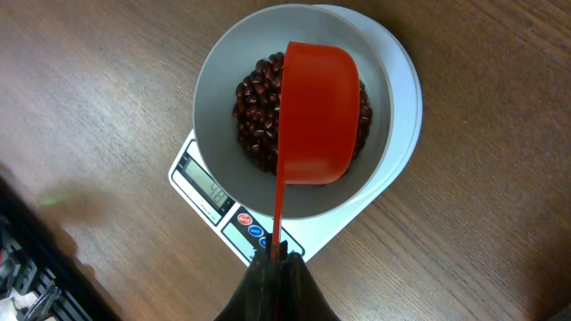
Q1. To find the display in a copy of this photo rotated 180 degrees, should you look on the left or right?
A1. right

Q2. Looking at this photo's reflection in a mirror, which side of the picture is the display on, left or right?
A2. right

